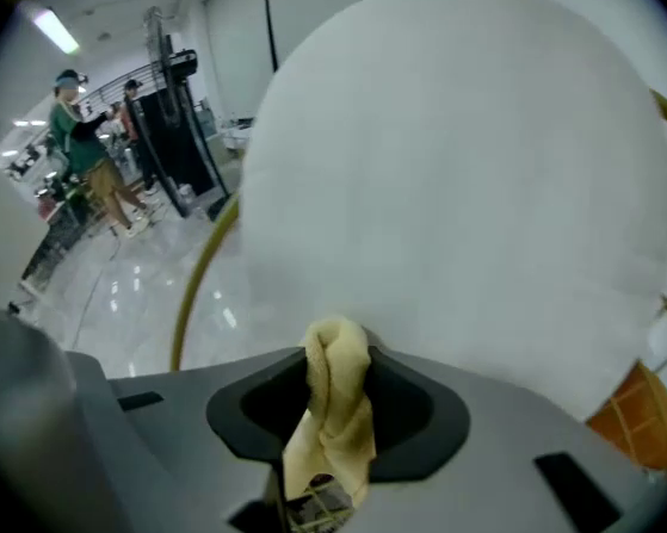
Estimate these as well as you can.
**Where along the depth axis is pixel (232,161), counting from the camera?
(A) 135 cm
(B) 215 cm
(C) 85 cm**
(B) 215 cm

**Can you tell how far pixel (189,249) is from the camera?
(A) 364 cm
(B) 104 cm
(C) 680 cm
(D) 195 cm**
(B) 104 cm

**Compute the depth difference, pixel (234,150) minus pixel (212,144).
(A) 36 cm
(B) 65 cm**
(A) 36 cm

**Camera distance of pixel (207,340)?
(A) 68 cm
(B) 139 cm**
(A) 68 cm

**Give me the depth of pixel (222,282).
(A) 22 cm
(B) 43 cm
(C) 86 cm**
(C) 86 cm

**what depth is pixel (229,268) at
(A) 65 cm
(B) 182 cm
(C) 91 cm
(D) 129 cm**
(C) 91 cm

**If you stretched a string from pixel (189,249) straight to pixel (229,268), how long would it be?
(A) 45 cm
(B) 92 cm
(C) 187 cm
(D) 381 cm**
(A) 45 cm

